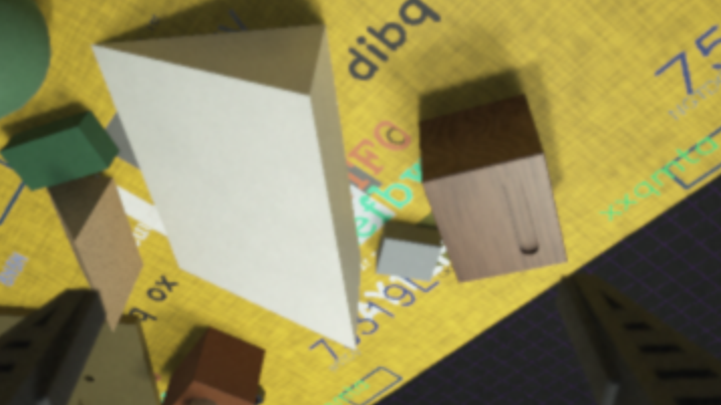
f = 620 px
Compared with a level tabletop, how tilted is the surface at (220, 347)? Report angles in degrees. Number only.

90

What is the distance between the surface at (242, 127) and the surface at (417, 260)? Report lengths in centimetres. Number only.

13

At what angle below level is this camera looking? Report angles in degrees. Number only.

50

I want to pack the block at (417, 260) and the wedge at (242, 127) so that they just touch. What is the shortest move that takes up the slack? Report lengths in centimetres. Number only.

1

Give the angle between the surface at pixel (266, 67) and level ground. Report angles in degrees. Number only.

90

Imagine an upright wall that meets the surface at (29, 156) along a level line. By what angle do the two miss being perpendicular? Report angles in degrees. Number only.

1

